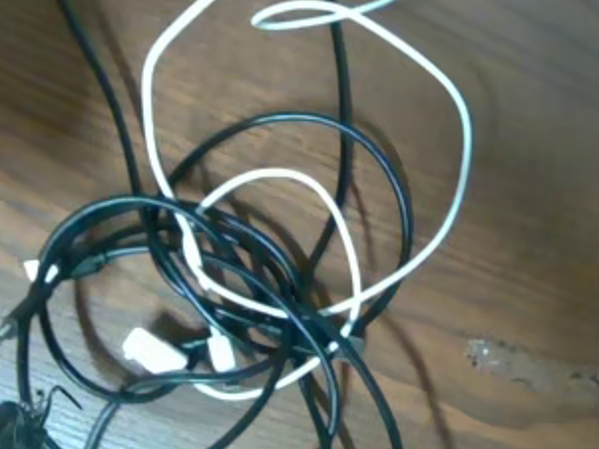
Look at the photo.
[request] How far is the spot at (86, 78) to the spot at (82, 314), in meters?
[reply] It's about 0.115 m.
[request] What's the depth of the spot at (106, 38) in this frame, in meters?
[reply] About 0.326 m.
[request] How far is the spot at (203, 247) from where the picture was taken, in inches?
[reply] Its depth is about 12.2 in.
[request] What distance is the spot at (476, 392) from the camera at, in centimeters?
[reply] 31.4 cm or so.
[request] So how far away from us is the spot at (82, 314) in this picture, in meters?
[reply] The camera is 0.305 m from the spot at (82, 314).
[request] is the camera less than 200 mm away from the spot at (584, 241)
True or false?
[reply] false
